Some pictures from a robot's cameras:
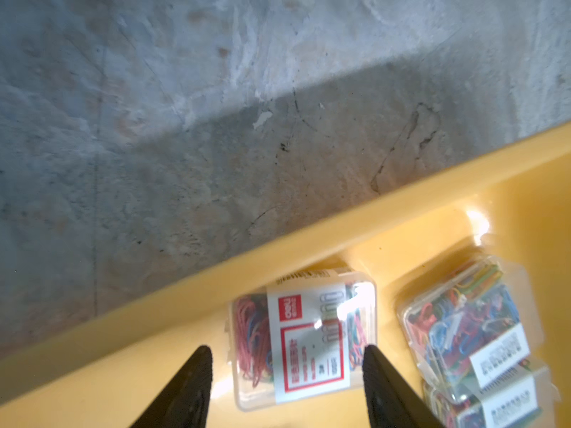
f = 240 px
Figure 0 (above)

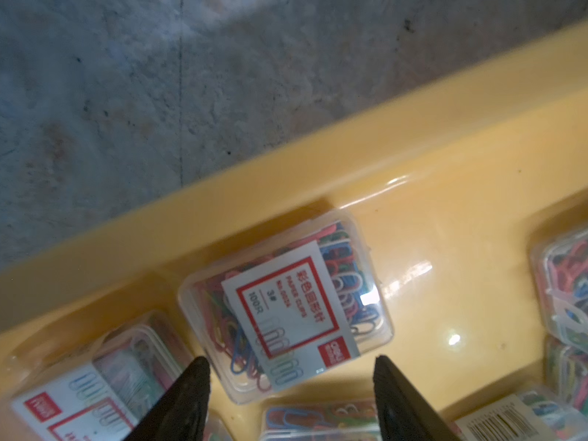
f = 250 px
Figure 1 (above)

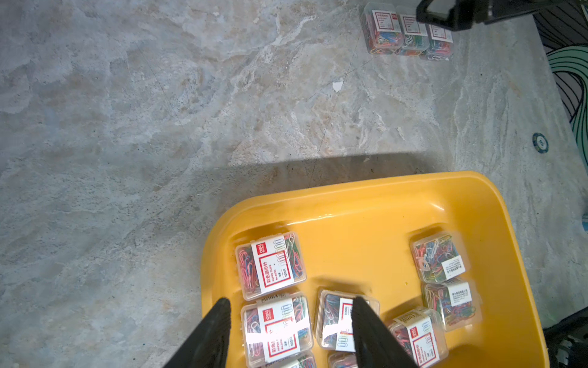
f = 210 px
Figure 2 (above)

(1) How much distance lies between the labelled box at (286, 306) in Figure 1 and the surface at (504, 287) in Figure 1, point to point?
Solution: ~4.4in
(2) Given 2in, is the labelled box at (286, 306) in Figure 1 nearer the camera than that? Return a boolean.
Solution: false
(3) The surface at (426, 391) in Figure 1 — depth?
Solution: ~5.2in
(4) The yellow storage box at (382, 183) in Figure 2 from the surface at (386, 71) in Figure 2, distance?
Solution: ~8.9in
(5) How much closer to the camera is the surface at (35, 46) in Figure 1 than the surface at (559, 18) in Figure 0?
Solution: 2.4in
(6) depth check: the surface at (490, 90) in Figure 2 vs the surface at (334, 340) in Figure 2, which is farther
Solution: the surface at (490, 90) in Figure 2
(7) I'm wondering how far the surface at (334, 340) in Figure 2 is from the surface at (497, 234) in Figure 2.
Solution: ~9.3in
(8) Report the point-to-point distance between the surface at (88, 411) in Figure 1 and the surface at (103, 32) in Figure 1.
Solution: ~5.2in
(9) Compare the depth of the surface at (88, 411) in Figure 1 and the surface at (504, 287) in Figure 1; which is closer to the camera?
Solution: the surface at (88, 411) in Figure 1
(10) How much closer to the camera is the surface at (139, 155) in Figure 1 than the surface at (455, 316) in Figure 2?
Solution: 6.3in
